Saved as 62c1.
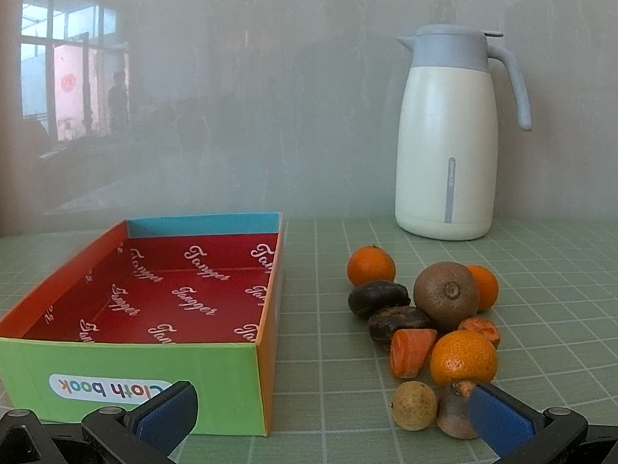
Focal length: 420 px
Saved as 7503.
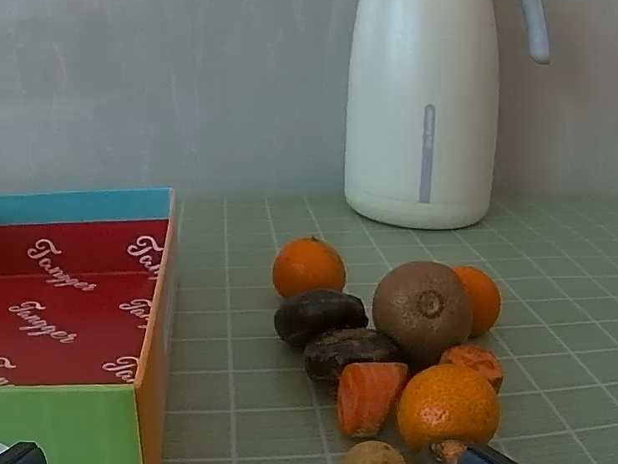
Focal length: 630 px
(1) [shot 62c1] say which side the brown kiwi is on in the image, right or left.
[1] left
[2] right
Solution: 2
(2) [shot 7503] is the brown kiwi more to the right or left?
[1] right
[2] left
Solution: 1
